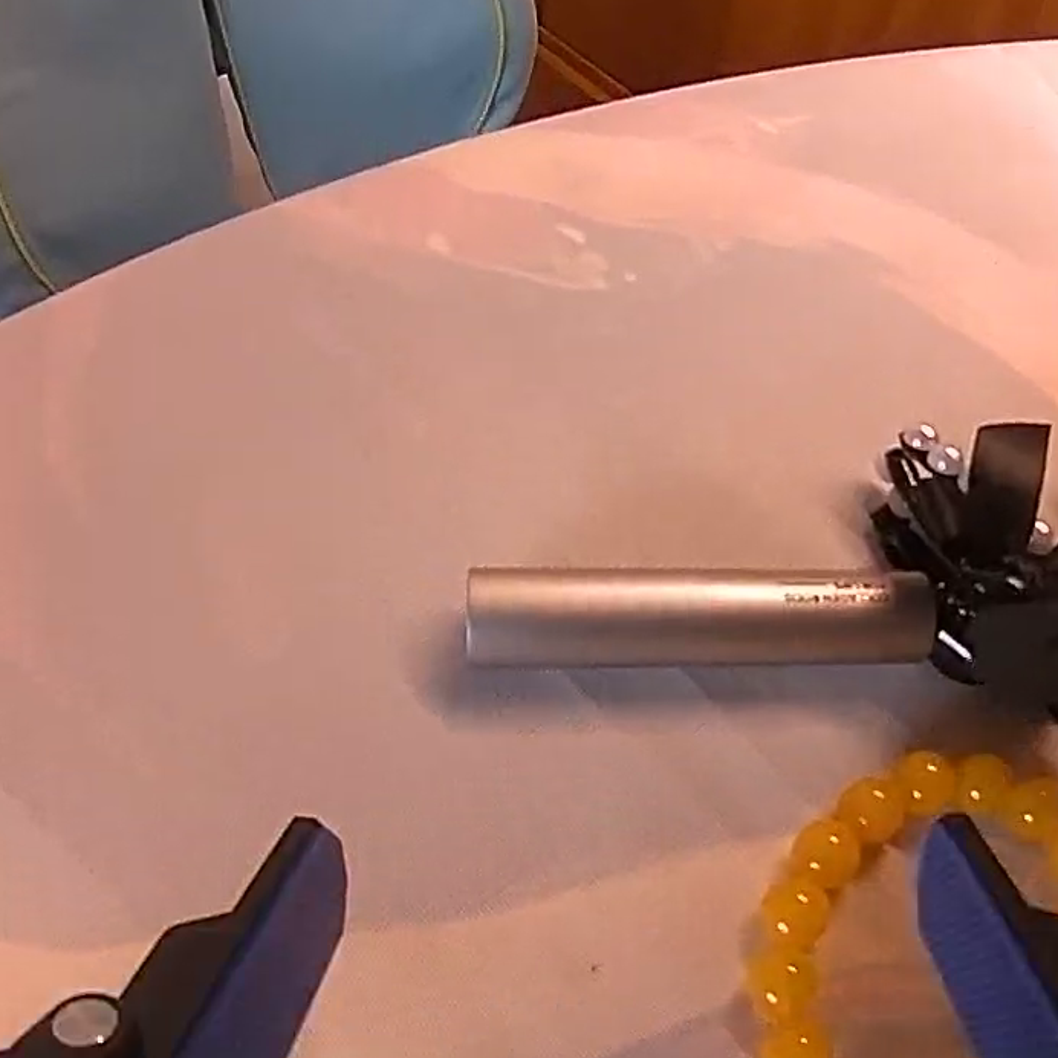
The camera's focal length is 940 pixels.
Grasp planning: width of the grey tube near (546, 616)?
1.6 centimeters
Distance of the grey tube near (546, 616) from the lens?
15.7 centimeters
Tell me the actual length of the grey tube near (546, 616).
8.3 centimeters
